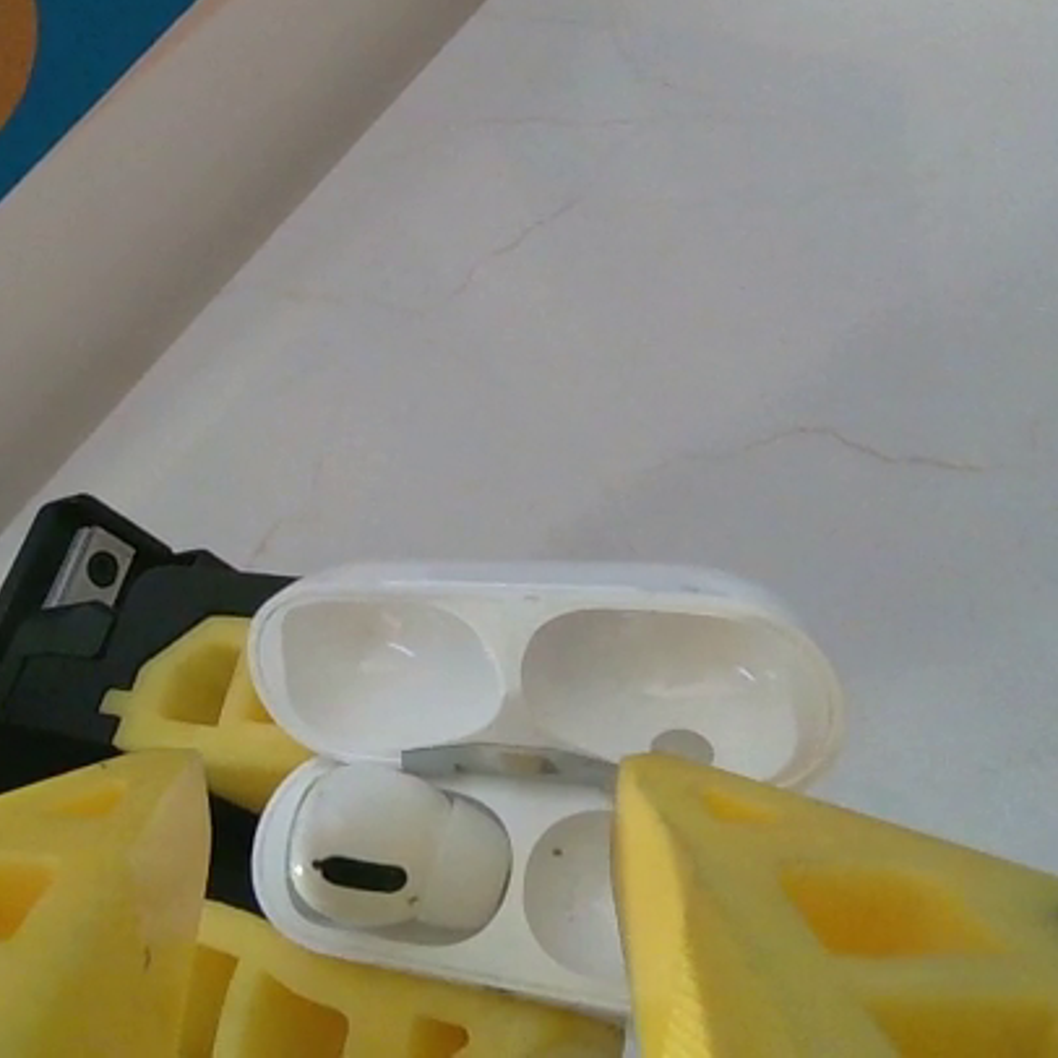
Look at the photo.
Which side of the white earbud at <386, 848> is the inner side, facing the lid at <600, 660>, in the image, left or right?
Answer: right
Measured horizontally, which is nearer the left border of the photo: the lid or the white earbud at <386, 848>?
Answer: the white earbud
